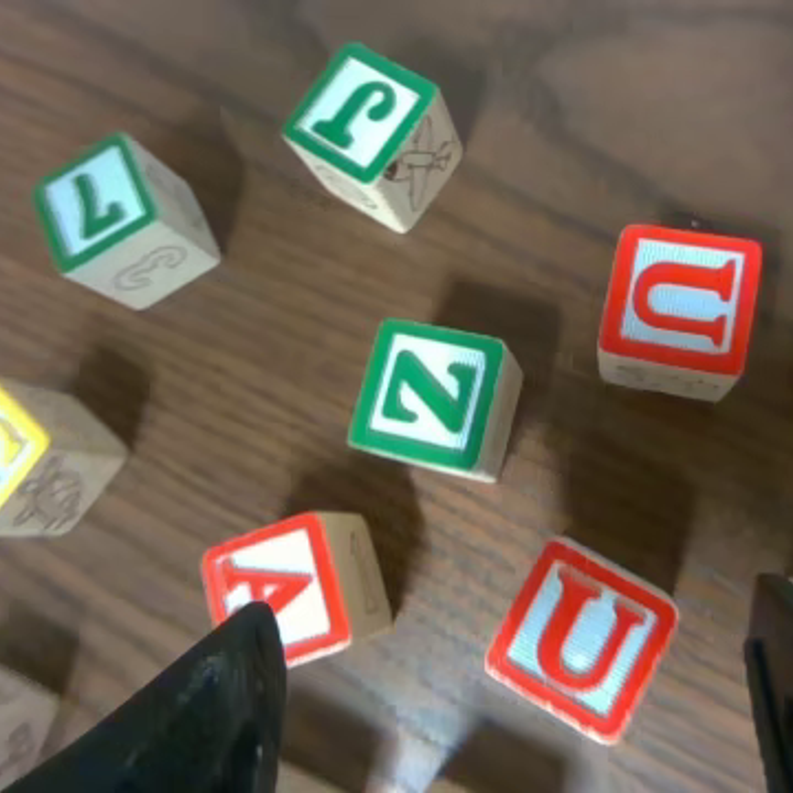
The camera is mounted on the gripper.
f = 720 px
What's the vertical misalignment between the gripper heading and the green-faced block at 441,388, seen in the wrist cam?
Up by 0.7 cm
Relative to the gripper, how far over to the left or right is the yellow-lettered cube at 14,461?
Left by 11.5 cm
In the left-right direction, how far is the green-faced block at 441,388 from the fingers?
Left by 1.2 cm
depth of the yellow-lettered cube at 14,461
17.0 cm
